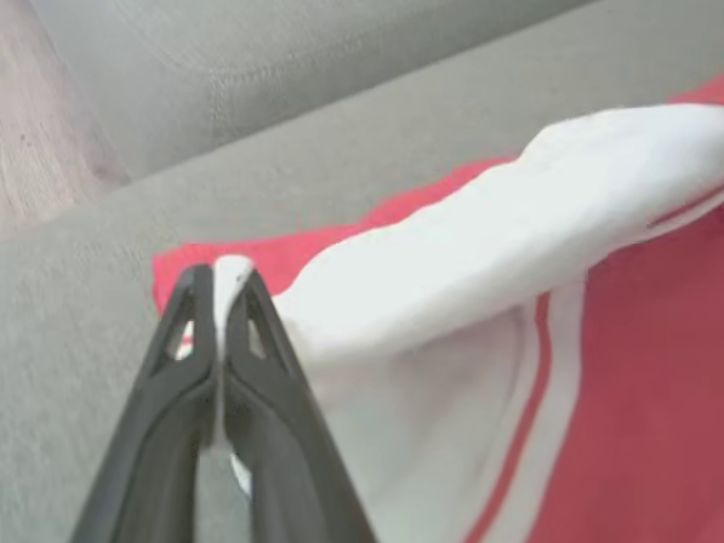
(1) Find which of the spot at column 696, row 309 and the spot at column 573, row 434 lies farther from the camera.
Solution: The spot at column 696, row 309
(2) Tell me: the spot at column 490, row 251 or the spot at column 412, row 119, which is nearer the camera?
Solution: The spot at column 490, row 251
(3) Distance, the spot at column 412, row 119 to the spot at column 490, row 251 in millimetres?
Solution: Approximately 178 mm
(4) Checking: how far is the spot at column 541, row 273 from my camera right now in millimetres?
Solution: Approximately 165 mm
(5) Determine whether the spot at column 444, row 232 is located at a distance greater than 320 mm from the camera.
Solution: No
